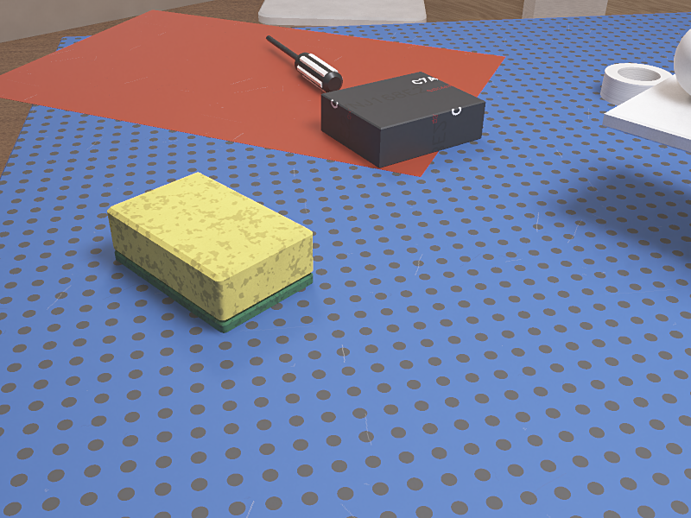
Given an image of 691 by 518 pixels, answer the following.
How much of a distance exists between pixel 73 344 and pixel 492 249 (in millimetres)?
215

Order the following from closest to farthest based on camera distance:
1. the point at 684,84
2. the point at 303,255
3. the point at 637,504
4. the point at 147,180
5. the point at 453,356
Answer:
1. the point at 637,504
2. the point at 453,356
3. the point at 303,255
4. the point at 684,84
5. the point at 147,180

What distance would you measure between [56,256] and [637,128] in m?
0.303

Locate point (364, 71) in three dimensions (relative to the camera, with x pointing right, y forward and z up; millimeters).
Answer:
(16, 637, 158)

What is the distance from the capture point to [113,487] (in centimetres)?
26.8

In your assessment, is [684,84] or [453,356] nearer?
[453,356]

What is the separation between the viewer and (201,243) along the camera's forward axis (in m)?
0.347

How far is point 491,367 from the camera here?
0.325m

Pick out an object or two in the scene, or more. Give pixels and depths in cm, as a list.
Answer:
- sponge (212, 249): 34.2 cm

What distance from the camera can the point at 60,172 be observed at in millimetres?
474

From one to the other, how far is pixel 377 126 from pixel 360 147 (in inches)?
1.04

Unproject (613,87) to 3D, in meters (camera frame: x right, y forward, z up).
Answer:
(0.204, 0.576, 0.131)

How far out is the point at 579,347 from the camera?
336 mm

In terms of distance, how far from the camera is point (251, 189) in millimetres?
458

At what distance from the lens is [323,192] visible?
0.455 m

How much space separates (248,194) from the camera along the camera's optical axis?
0.452m

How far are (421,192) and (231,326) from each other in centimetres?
16.7
